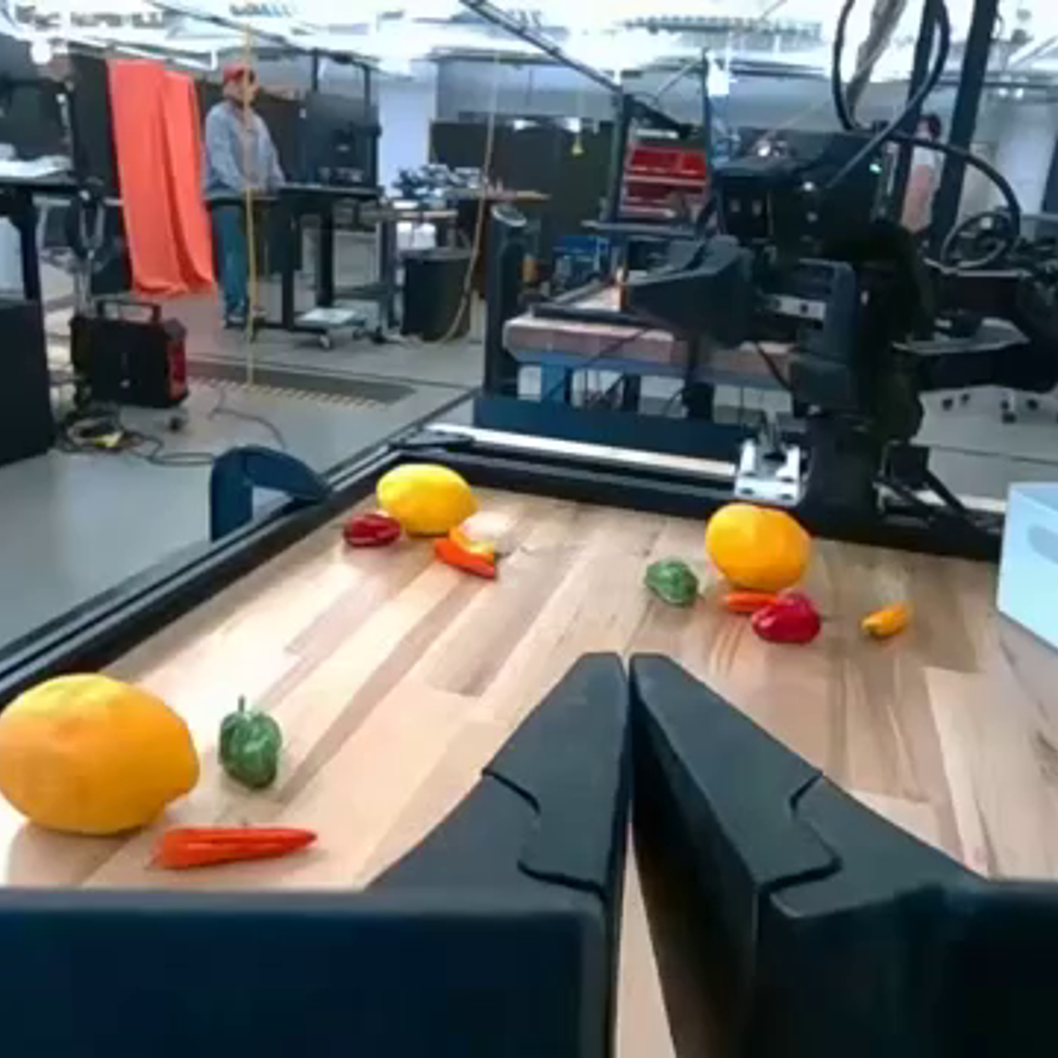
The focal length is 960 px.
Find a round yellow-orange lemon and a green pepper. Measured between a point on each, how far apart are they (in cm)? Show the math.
Round yellow-orange lemon: pixel (92, 762), depth ≈ 33.9 cm
Green pepper: pixel (251, 730), depth ≈ 39.7 cm
Offset across the image ≈ 3.9 cm
Depth offset = 39.7 - 33.9 = 5.8 cm
Total distance = √(offset across the image² + depth offset²) = √(3.9² + 5.8²) = 7.0 cm
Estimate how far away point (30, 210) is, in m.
3.718
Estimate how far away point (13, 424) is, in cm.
354.0
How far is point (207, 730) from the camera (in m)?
0.430
